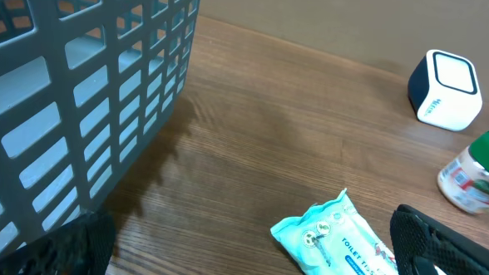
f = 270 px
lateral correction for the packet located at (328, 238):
right
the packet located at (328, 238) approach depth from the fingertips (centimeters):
9.0
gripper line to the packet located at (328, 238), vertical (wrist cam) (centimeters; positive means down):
11.2
